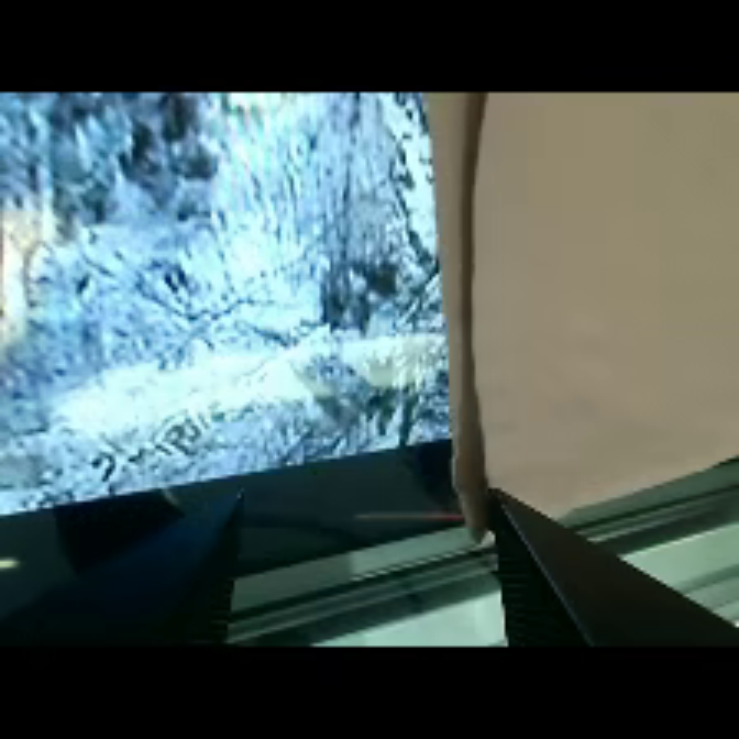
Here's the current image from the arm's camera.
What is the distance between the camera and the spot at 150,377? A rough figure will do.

8 inches

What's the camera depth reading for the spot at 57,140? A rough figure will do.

7 inches

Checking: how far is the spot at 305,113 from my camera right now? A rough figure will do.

8 inches

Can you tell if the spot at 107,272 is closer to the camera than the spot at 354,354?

yes

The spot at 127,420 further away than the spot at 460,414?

no

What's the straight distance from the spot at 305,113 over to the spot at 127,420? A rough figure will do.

4 inches

